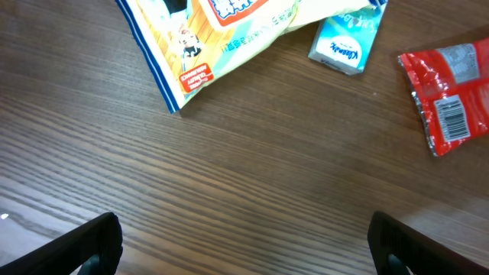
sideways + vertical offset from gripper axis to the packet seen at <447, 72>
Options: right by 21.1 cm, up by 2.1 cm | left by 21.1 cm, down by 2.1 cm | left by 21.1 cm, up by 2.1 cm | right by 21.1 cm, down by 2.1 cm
right by 21.1 cm, up by 2.1 cm
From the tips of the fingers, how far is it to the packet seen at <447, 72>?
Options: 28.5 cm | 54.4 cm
28.5 cm
